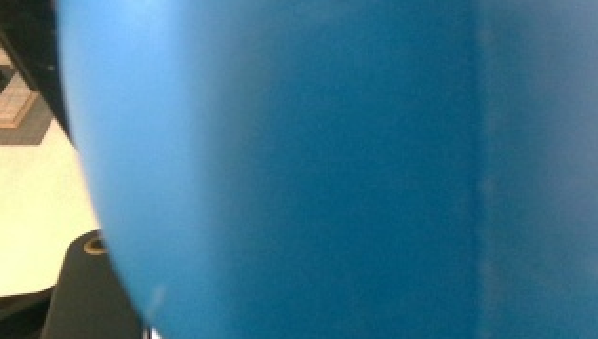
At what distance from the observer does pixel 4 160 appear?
3.998ft

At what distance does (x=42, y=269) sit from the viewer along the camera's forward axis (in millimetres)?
1006

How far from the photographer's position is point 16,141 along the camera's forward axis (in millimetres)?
1264

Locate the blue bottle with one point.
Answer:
(370, 147)

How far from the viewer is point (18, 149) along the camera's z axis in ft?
4.09
